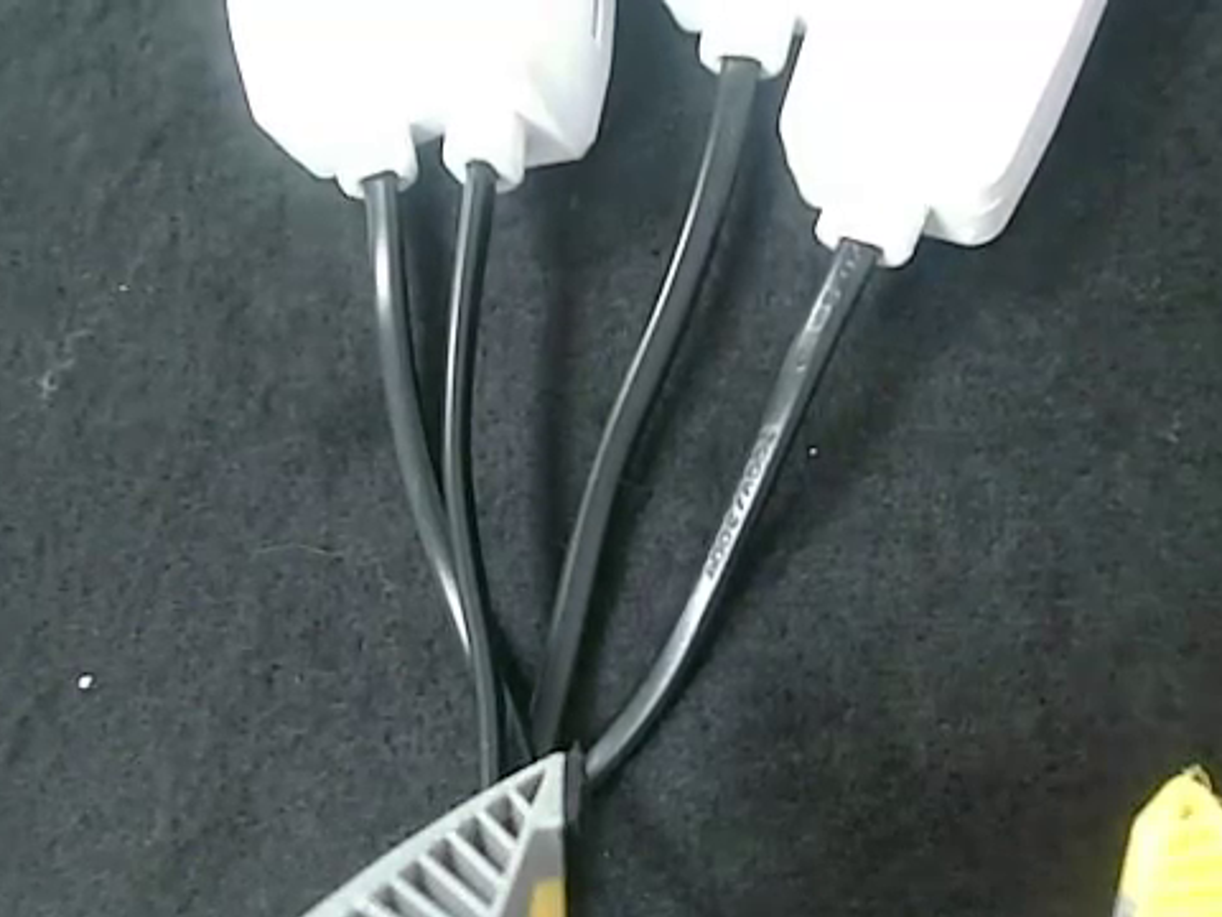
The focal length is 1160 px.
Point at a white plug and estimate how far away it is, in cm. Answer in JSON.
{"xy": [350, 82], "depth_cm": 16.2}
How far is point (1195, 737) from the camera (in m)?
0.13
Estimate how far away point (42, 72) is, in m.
0.21
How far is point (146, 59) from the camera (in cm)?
20.0
